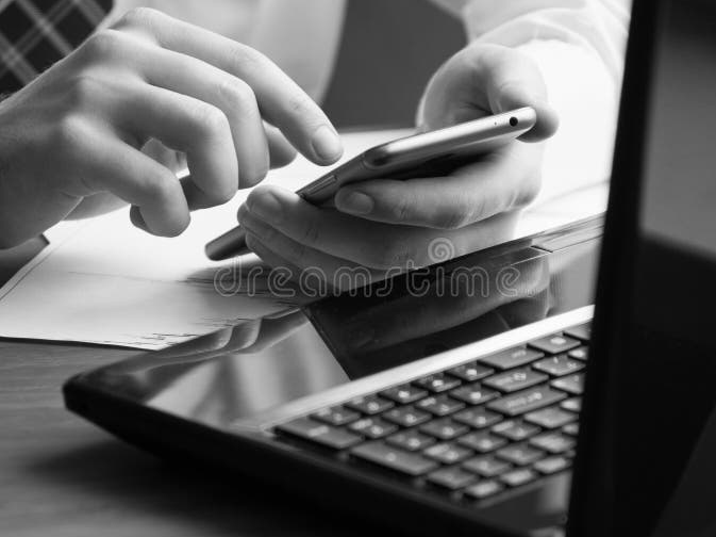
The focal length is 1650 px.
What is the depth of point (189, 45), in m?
0.841
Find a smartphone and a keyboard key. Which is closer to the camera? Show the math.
Smartphone: pixel (404, 162), depth ≈ 71.7 cm
Keyboard key: pixel (393, 458), depth ≈ 54.1 cm
Depths: 54.1 < 71.7
Closer to the camera: keyboard key
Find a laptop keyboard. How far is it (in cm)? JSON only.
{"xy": [465, 420], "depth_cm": 55.8}
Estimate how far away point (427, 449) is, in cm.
54.5
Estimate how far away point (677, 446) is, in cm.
50.0
